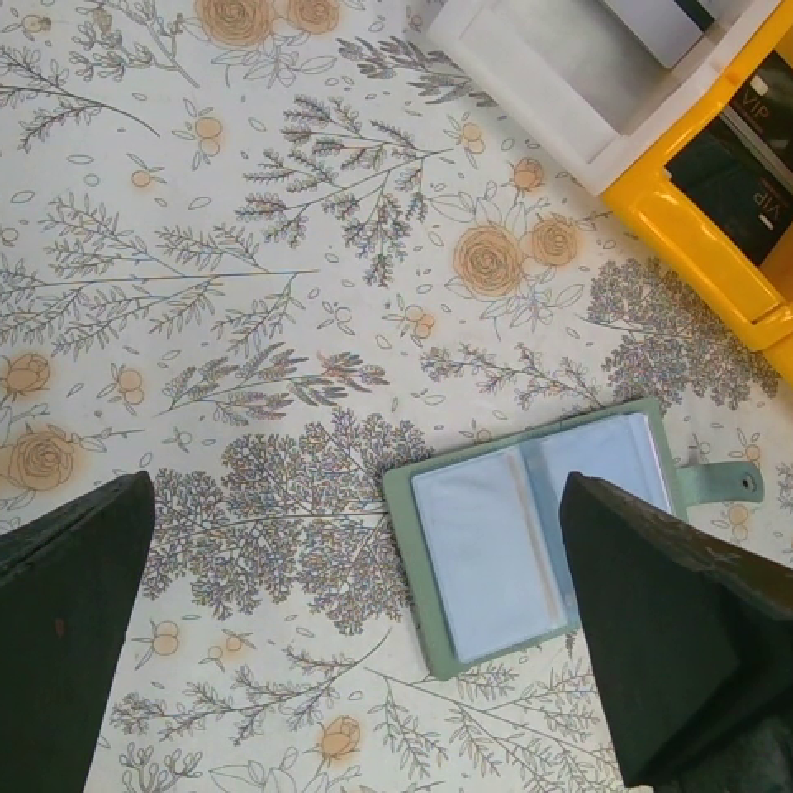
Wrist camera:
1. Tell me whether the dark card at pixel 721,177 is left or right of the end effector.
Right
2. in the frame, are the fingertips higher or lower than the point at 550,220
Lower
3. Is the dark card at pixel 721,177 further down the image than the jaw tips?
No
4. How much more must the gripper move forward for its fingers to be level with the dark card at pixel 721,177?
Approximately 281 mm
